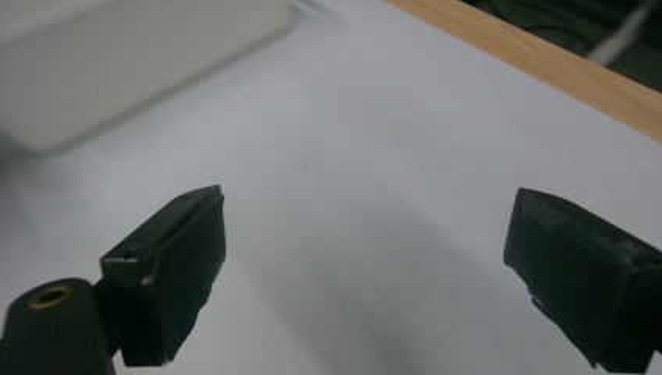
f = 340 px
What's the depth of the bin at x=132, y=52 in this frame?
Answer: It's roughly 25.4 cm from the lens.
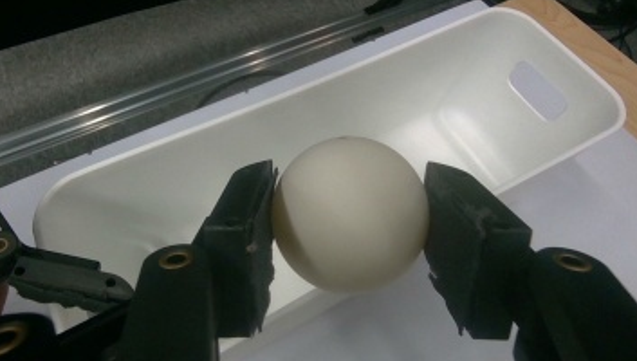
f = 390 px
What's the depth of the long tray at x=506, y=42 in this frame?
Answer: It's roughly 24.4 cm from the lens.
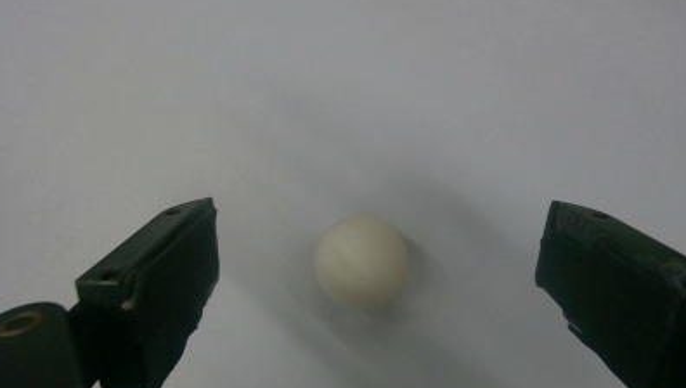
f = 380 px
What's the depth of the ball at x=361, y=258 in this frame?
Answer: It's roughly 14.9 cm from the lens.
